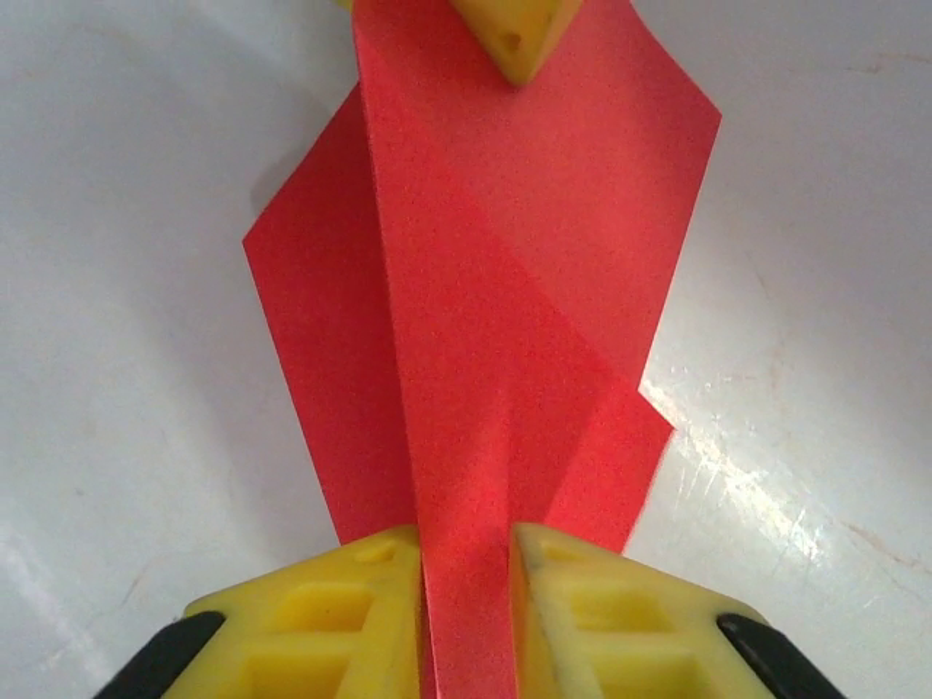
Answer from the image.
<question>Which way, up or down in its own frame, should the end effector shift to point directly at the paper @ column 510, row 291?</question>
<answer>up</answer>
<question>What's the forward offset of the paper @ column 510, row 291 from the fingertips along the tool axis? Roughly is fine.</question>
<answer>about 5 cm</answer>
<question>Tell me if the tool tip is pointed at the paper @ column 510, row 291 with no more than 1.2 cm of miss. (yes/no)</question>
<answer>no</answer>
